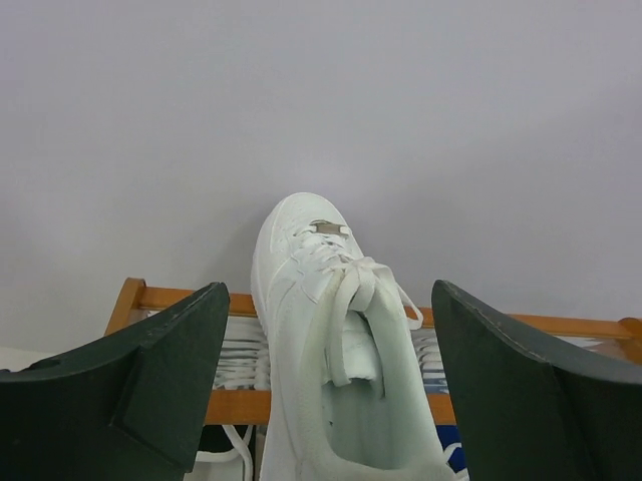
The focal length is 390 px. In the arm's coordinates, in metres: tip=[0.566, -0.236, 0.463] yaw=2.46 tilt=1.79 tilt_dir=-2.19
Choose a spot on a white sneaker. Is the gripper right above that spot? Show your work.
White sneaker: pixel (324, 421)
Spot straight below the gripper: (301, 368)
Error right in the picture ~ 0.011 m
Error up in the picture ~ -0.025 m
Picture right, in the arm's axes = (cos(yaw), sin(yaw)) = (cos(2.46), sin(2.46)) = (-0.777, 0.630)
Picture up, in the arm's axes = (-sin(yaw), cos(yaw)) = (-0.630, -0.777)
Move = error right * picture right + error up * picture up = 0.011 * (-0.777, 0.630) + (-0.025) * (-0.630, -0.777) = (0.007, 0.026) m
Target = tip + move = (0.566, -0.236) + (0.007, 0.026) = (0.573, -0.210) m
Length of the move = sqrt(0.007**2 + 0.026**2) = 0.027 m
Lined up (within 0.02 m)? 0.027 >= 0.02, so no
